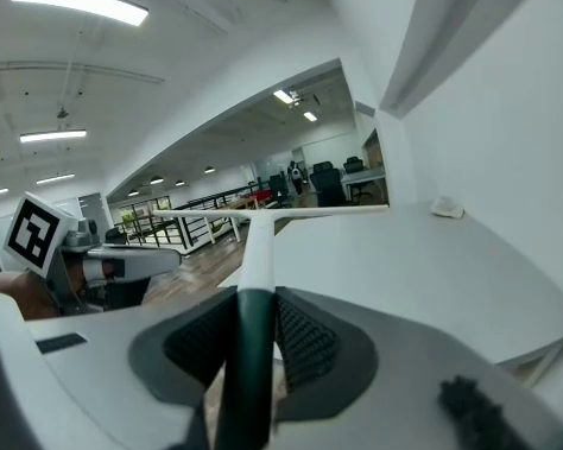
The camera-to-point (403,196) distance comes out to 1.52 m.
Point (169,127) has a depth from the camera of 2.56 m.
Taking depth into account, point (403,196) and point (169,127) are 3.63 m apart.
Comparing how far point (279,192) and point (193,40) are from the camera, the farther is point (279,192).
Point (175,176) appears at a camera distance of 4.38 m.
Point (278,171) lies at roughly 5.17 m from the camera.
